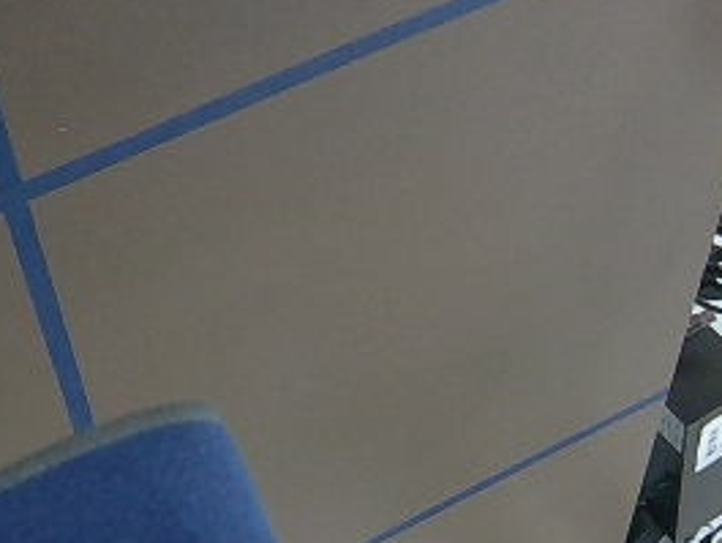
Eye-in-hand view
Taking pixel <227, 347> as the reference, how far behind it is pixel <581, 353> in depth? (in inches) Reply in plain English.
My estimate is 7.9 inches.
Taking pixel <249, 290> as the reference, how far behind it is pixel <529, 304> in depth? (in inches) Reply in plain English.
My estimate is 5.7 inches.
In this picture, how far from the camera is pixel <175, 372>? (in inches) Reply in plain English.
Roughly 23.2 inches from the viewpoint.
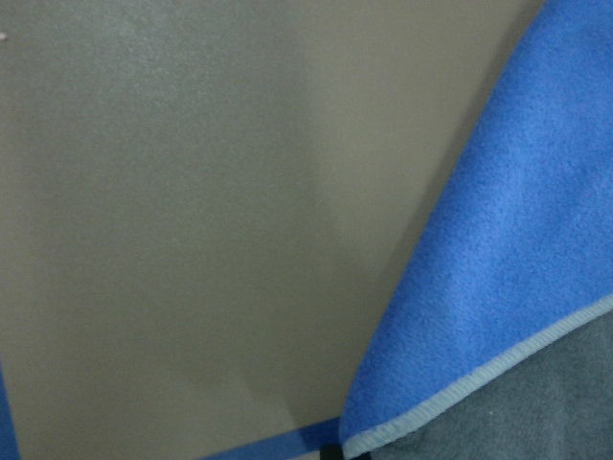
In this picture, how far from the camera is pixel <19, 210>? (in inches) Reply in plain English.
Roughly 6.1 inches from the viewpoint.
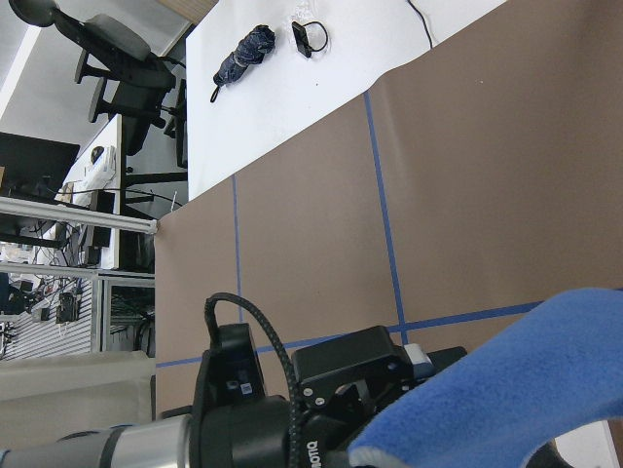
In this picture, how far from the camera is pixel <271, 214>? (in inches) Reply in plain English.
Roughly 36.4 inches from the viewpoint.
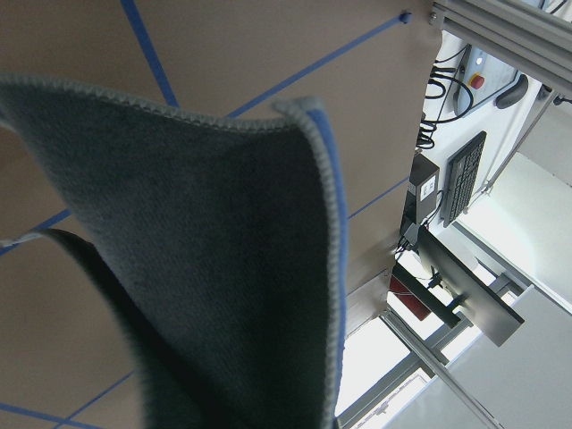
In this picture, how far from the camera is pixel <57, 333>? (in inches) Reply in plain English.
Roughly 21.5 inches from the viewpoint.
